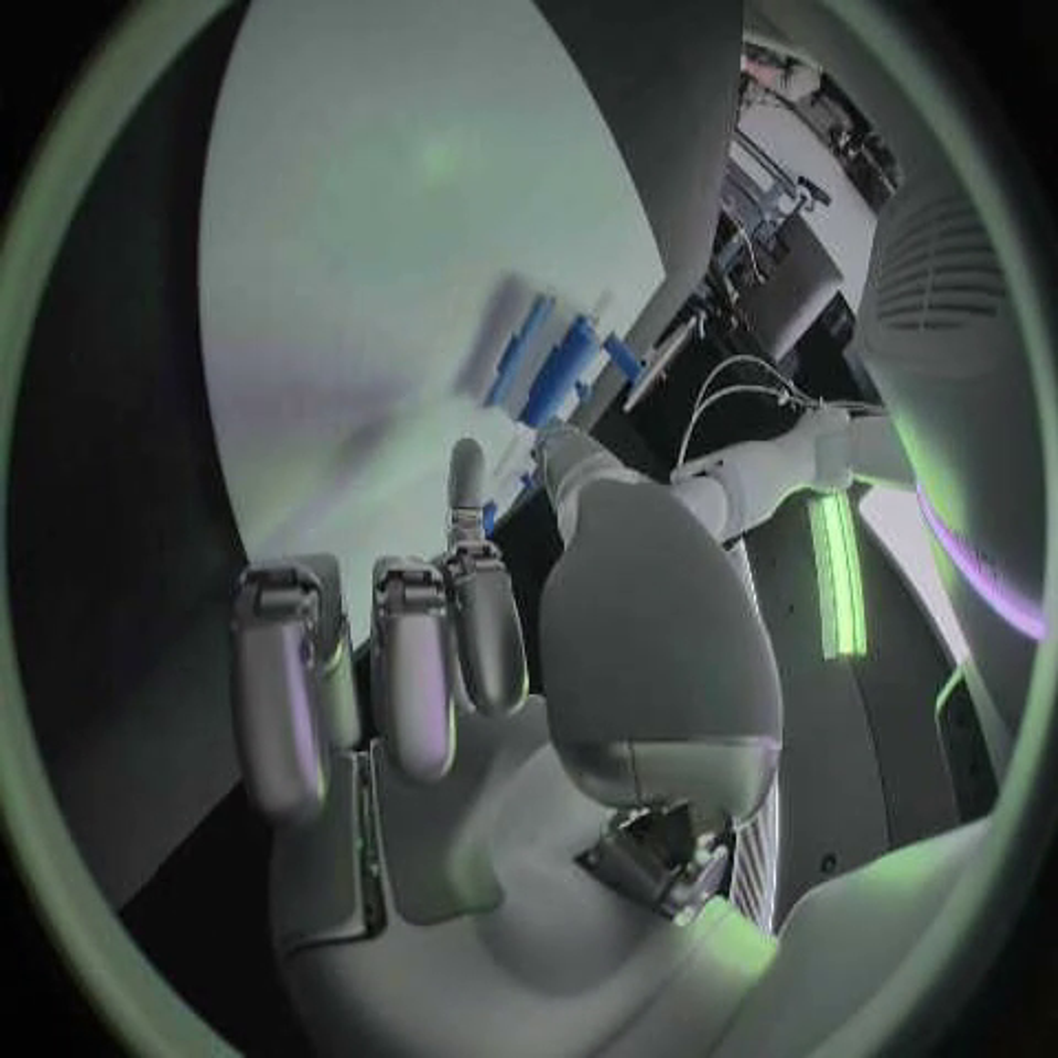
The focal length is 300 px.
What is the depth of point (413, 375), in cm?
10.7
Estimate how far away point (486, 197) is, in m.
0.07
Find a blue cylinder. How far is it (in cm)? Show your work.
Pixel: (578, 347)
Edges: (525, 423), (592, 325)
Size in the image = √((592 − 525)² + (423 − 325)²) = 119 px
True size ≈ 6.2 cm
Depth = focal length × true size ÷ size in the image = 300 × 6.2 ÷ 119 = 15.6 cm
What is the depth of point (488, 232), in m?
0.08
